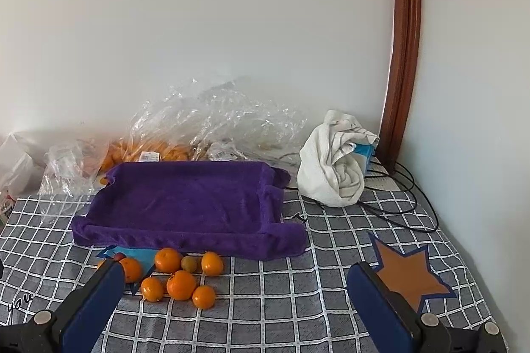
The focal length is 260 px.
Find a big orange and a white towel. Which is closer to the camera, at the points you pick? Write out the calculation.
Big orange: pixel (182, 282), depth ≈ 32.4 cm
White towel: pixel (331, 173), depth ≈ 44.7 cm
Comparison: 32.4 < 44.7
Closer: big orange
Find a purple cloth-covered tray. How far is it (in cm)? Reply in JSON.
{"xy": [222, 208], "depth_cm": 47.4}
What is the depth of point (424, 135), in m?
0.510
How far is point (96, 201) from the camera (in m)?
0.452
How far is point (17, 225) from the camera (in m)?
0.443
